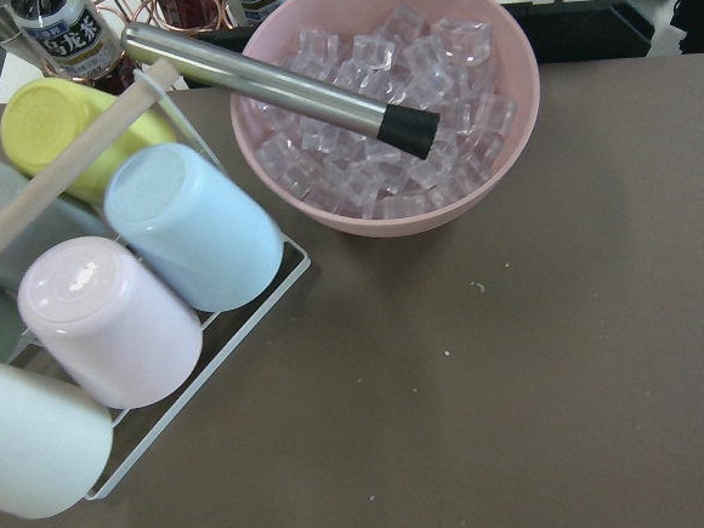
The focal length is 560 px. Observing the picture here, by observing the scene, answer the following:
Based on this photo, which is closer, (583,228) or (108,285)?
(108,285)

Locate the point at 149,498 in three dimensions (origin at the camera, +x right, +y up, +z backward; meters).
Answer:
(-0.139, -0.161, -0.388)

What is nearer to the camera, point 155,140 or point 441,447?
point 155,140

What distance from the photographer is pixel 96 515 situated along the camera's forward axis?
389mm

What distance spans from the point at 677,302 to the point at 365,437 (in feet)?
0.78

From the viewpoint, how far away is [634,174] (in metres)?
0.42

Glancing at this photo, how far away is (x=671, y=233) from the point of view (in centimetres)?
40.7

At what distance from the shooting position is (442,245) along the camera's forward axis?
1.392 feet

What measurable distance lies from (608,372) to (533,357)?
50 millimetres

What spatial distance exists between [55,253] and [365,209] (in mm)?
192

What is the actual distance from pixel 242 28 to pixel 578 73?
0.28 m

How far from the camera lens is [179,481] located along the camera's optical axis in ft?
1.28

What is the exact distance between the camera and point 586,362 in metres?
0.39

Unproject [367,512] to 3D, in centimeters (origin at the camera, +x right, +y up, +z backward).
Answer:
(1.0, -16.3, -37.0)

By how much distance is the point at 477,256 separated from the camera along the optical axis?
41.9 cm

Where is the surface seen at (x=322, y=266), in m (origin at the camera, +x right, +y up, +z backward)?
(-0.023, -0.002, -0.430)

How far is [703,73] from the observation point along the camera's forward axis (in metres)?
0.45

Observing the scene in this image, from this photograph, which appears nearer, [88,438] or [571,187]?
[88,438]

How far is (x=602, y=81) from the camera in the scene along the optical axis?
0.45 metres

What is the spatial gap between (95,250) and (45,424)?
0.09 metres

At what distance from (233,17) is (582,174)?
1.062 feet

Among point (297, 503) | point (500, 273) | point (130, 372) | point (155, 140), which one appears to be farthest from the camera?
point (500, 273)

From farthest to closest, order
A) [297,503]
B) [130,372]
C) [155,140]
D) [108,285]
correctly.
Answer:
1. [297,503]
2. [155,140]
3. [130,372]
4. [108,285]
